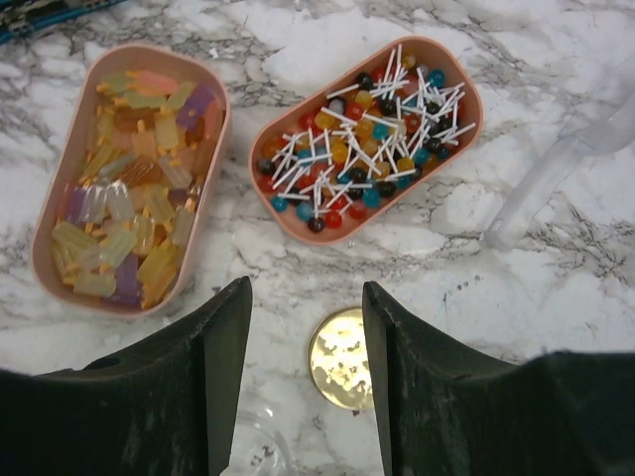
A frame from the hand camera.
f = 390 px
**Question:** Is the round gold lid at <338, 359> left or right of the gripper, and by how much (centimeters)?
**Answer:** 2.1 centimeters to the right

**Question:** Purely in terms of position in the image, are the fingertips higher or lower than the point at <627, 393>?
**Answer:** higher

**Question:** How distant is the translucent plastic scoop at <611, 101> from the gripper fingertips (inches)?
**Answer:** 15.7 inches

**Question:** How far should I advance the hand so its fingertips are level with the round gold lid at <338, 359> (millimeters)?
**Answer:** 48 millimeters

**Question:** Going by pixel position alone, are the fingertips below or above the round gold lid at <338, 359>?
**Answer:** above

